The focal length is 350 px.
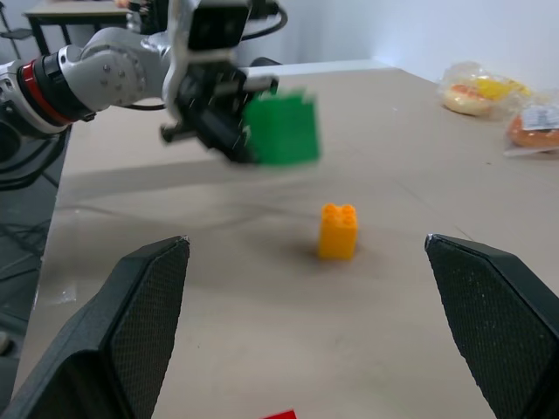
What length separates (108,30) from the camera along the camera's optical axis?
0.955 feet

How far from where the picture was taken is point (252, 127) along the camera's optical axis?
227 mm

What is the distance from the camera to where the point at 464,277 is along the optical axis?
0.083 meters

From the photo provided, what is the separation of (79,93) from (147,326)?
0.951ft

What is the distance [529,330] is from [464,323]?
2.1 cm

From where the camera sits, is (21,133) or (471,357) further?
(21,133)

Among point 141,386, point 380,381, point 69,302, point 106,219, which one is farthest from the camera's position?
point 106,219

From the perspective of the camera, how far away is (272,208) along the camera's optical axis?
361 millimetres

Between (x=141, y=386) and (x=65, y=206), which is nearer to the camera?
(x=141, y=386)

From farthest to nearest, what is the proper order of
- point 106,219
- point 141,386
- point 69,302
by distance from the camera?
point 106,219 > point 69,302 > point 141,386

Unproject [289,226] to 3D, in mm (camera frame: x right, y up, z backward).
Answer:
(15, -16, -338)

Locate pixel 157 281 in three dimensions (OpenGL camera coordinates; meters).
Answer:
(-0.026, -0.016, -0.077)

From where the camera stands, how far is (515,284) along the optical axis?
6.8 centimetres

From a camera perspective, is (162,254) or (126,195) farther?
(126,195)

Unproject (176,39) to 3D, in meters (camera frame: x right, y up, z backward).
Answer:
(-0.068, 0.120, -0.239)

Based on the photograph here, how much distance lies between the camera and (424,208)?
0.373 m

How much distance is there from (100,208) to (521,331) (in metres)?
0.374

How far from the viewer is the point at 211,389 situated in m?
0.206

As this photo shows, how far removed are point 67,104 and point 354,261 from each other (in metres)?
0.283

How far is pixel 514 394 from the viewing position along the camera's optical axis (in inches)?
2.61

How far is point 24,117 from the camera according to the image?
292mm

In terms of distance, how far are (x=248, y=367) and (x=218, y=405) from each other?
0.095ft

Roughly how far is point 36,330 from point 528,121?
647 mm
